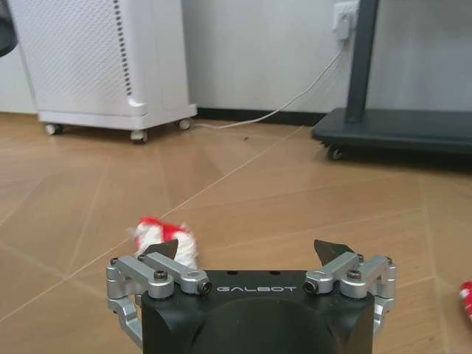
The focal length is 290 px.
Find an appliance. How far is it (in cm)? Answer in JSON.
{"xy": [104, 59], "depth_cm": 90.1}
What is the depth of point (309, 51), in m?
1.101
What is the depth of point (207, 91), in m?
1.378
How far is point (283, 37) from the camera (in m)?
1.130
